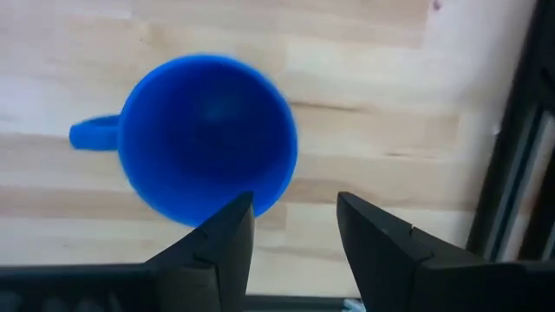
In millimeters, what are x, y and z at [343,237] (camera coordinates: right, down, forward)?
(24, 29, 102)

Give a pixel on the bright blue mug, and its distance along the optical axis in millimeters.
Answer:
(208, 138), 222 millimeters

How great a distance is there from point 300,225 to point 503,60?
21.3cm

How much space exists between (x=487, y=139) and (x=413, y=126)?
0.069 metres

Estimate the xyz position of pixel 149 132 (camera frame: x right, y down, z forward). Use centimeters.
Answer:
(-7.0, -1.4, 15.6)

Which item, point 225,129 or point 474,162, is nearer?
point 225,129

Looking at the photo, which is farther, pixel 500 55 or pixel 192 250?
pixel 500 55

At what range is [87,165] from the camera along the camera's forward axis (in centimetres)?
22.8

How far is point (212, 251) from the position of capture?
0.203 feet

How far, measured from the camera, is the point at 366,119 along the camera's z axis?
0.230 meters

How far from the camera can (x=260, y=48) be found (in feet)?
0.693

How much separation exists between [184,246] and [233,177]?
0.482ft

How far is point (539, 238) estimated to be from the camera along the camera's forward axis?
0.247 m

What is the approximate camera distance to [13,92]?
21.1cm

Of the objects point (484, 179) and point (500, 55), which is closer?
point (500, 55)

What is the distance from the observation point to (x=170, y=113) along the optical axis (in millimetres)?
180

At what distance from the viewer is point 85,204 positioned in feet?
0.778

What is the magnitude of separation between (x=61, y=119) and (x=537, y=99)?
1.211ft
